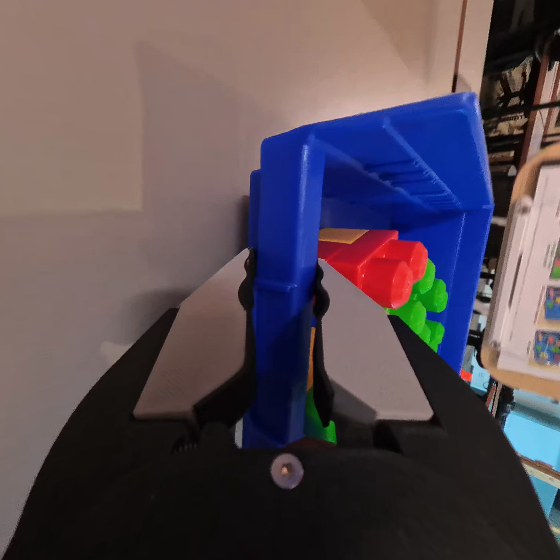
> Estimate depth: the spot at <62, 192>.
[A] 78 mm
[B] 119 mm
B
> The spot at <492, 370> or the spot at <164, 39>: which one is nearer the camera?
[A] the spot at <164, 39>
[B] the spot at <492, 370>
A
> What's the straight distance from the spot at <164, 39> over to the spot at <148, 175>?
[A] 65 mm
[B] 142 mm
A
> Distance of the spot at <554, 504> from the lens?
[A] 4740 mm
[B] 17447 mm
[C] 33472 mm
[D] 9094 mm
A
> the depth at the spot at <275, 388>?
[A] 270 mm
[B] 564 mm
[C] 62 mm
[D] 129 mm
D
